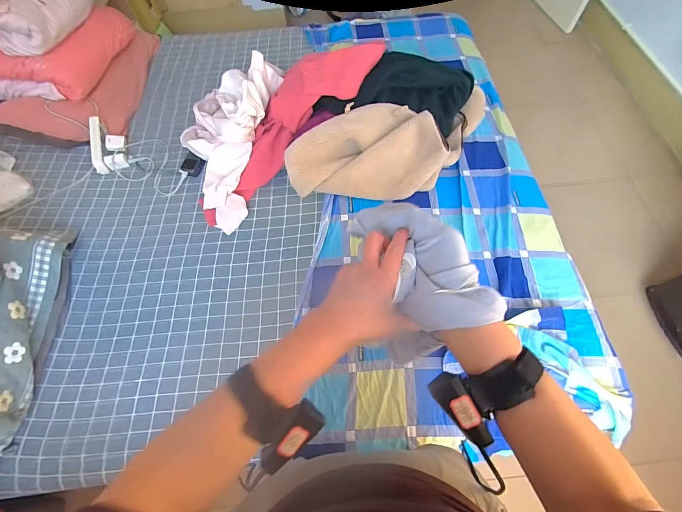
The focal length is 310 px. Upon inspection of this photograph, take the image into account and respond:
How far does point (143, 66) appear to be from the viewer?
1.380 meters

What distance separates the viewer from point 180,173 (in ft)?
3.571

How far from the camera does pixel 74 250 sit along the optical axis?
96.3cm

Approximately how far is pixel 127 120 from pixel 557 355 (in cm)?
165.8

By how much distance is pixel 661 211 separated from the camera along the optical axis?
1.339 metres

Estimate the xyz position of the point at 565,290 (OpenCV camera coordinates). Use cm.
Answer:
(61.8, 9.5, 85.5)

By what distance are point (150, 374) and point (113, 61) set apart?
1.260 meters

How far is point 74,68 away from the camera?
1.157m

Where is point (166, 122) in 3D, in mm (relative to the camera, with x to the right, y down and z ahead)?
(-687, -528, 1260)

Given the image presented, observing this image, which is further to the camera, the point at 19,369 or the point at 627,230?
the point at 627,230

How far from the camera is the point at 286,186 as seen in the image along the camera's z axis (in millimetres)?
1053

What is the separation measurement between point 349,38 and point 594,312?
4.575 ft

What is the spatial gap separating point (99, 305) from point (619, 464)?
3.738ft

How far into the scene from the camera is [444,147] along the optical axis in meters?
0.875

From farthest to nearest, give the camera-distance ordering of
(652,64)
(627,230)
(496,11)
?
(496,11) > (652,64) > (627,230)

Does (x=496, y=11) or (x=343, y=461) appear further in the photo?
(x=496, y=11)

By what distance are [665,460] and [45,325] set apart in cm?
212.5

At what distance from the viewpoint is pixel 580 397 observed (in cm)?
71.2

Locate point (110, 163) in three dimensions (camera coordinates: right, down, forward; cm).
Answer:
(-79.9, -32.2, 111.0)

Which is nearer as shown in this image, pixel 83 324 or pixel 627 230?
pixel 83 324

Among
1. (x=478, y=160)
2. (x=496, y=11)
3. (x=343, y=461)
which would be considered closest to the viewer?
(x=343, y=461)

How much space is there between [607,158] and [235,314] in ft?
6.130

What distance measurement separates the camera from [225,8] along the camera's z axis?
2.153m
